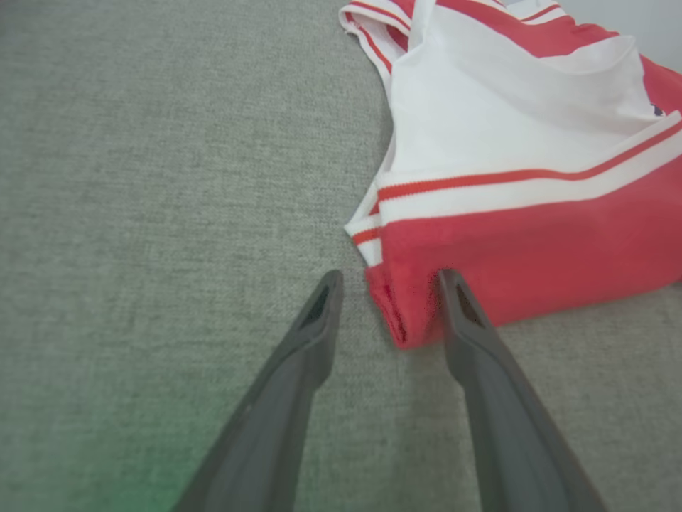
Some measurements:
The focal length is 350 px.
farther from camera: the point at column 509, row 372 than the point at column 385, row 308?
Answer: No.
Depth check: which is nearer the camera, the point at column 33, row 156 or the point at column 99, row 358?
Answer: The point at column 99, row 358.
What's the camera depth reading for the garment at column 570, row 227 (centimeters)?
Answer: ~10.5 cm.
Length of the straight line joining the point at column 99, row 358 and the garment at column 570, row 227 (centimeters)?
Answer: ~14.0 cm.
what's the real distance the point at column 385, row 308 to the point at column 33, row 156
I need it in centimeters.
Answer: ~11.8 cm.
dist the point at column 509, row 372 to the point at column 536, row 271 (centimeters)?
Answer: ~5.2 cm.
